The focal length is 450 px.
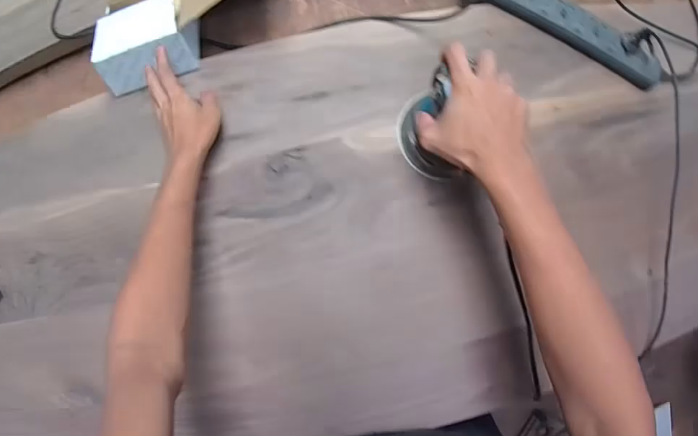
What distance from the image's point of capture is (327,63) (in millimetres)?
580

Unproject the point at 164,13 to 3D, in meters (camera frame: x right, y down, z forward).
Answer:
(-0.240, -0.261, 0.495)

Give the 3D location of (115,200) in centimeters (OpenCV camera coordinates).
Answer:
(-33.0, -2.5, 56.7)

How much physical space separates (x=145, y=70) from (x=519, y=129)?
1.540ft

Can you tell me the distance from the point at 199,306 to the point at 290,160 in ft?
0.716

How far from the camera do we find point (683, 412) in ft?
3.907

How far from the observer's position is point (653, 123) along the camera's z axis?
0.546m

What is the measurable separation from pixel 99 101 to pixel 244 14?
10.40 inches

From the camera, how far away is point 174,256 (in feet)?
1.295

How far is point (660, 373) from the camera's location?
4.163ft

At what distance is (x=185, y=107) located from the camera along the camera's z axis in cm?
49.0

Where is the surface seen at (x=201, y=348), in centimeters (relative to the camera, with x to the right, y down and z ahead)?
(-18.7, 16.5, 52.4)

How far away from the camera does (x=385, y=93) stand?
0.567m

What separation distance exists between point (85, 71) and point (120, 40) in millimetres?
217

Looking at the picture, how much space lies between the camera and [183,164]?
472 mm

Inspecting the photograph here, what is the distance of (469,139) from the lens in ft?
1.274

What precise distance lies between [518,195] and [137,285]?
33.9cm
